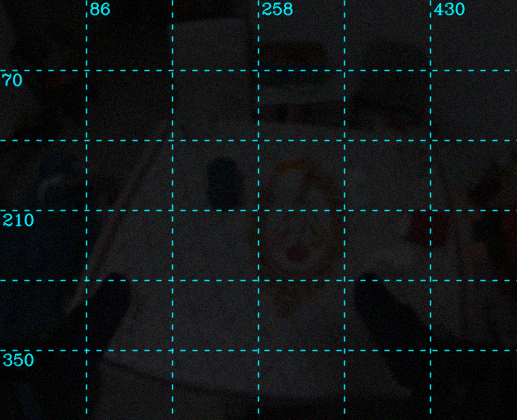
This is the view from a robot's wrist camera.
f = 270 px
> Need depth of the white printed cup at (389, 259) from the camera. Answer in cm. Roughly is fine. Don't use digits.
Forty-nine centimetres.
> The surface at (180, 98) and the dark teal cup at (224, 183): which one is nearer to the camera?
The dark teal cup at (224, 183).
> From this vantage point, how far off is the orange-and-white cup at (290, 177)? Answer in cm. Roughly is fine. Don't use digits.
Sixty centimetres.
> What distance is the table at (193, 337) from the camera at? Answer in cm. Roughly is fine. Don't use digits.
Forty-eight centimetres.
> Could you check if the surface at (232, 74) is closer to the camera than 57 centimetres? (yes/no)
No.
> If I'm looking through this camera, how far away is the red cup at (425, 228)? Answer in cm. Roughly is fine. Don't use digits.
Fifty-two centimetres.
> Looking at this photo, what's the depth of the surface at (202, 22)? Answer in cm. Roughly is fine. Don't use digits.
One hundred nine centimetres.
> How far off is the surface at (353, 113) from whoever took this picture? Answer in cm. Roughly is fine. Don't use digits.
One hundred twenty-nine centimetres.
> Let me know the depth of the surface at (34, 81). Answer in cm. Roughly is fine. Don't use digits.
One hundred sixty-five centimetres.
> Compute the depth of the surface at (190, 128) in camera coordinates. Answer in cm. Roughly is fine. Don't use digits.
Seventy-nine centimetres.
